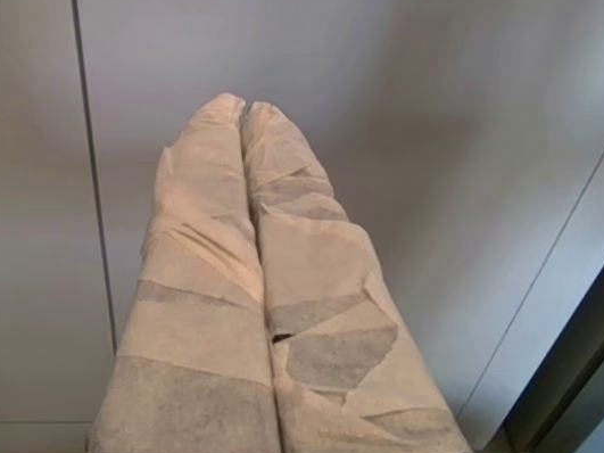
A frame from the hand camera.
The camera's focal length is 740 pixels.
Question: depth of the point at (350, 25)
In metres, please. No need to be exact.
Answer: The point at (350, 25) sits about 0.57 m away.

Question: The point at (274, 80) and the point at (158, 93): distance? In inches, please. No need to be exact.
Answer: roughly 4 in

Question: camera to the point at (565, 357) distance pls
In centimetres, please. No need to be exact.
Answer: Somewhere near 102 cm.

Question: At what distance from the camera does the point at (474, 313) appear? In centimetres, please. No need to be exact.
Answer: Close to 91 cm.

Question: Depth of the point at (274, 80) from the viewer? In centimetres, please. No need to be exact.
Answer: Approximately 60 cm.

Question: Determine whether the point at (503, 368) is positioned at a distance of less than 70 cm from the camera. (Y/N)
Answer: N

